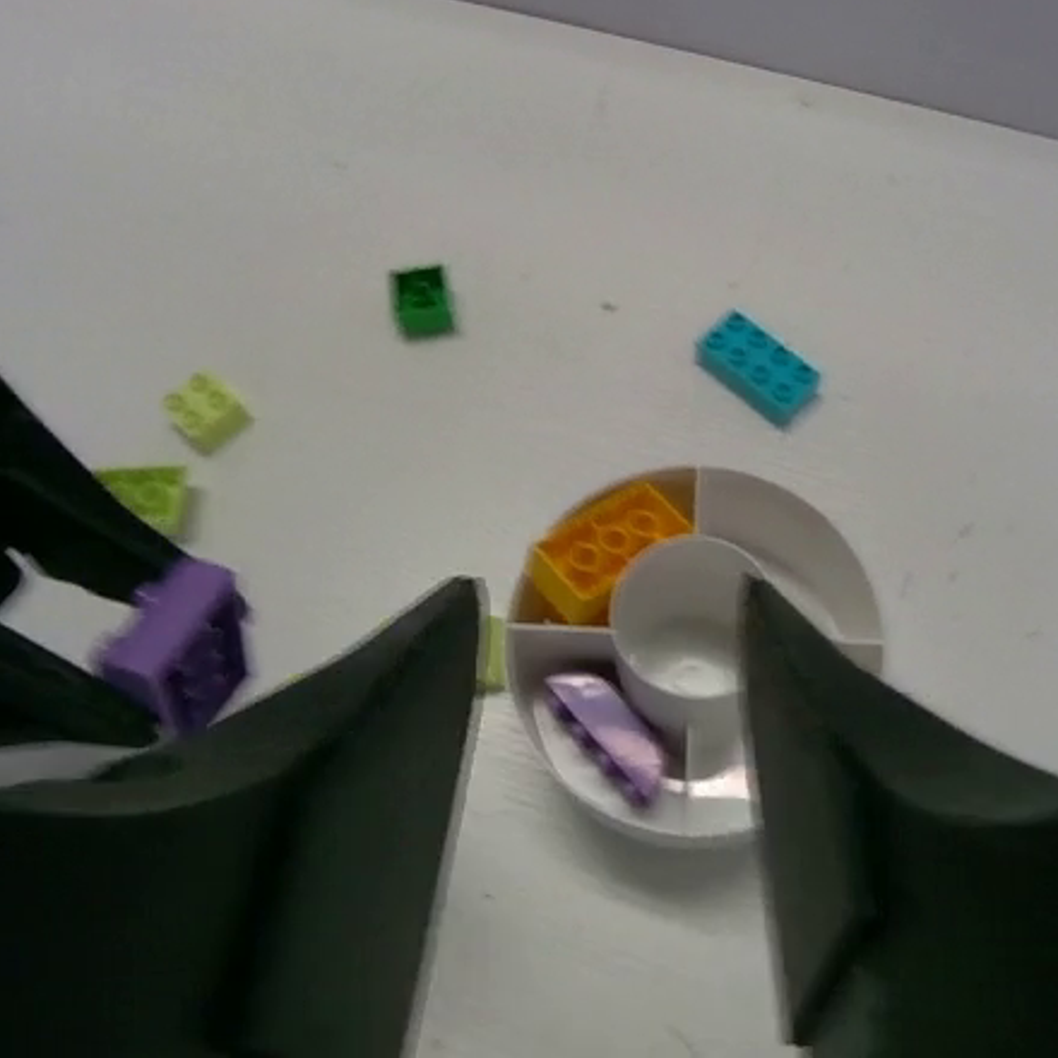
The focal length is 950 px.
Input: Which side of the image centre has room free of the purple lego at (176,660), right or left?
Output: Right.
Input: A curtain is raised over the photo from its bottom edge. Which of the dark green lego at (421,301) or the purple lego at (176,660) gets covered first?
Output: The purple lego.
